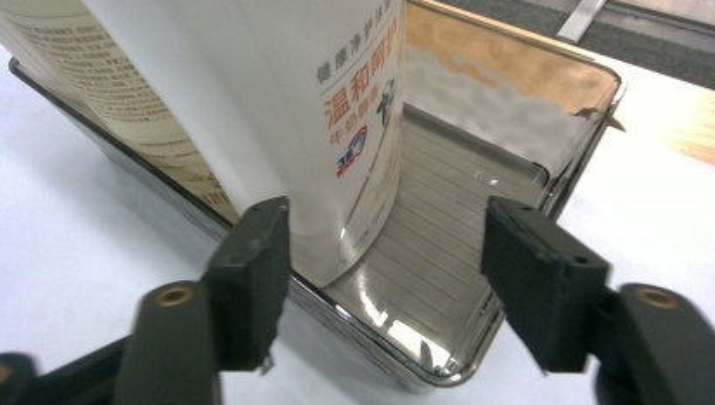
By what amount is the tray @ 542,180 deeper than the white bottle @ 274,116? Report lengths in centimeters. 12.7 centimetres.
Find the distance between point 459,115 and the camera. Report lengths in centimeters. 23.8 centimetres.
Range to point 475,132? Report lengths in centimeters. 24.1 centimetres.
